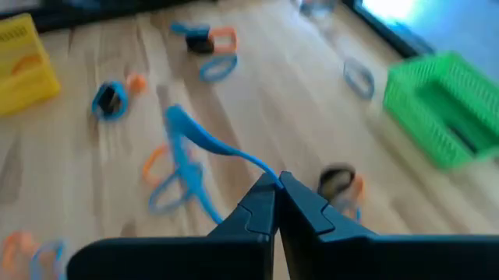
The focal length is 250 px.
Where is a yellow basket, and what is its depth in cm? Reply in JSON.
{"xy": [28, 81], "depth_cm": 35.3}
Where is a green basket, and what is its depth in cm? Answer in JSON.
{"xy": [440, 101], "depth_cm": 37.2}
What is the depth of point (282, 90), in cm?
39.3
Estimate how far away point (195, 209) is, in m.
0.290
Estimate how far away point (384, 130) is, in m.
0.351
